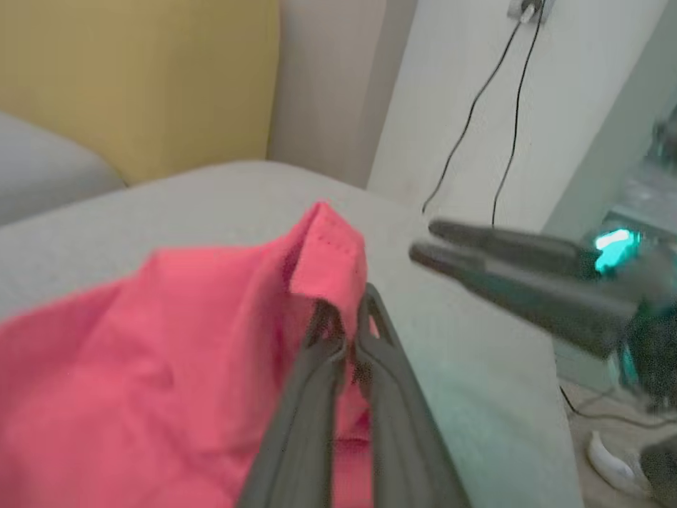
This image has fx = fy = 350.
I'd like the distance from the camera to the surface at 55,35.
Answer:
It's roughly 49.8 centimeters from the lens.
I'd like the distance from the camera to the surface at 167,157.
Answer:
It's roughly 57.9 centimeters from the lens.
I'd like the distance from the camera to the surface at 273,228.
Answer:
It's roughly 35.4 centimeters from the lens.
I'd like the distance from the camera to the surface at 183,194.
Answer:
It's roughly 38.3 centimeters from the lens.
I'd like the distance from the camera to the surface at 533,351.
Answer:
It's roughly 29.6 centimeters from the lens.
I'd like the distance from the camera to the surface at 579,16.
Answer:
It's roughly 65.5 centimeters from the lens.
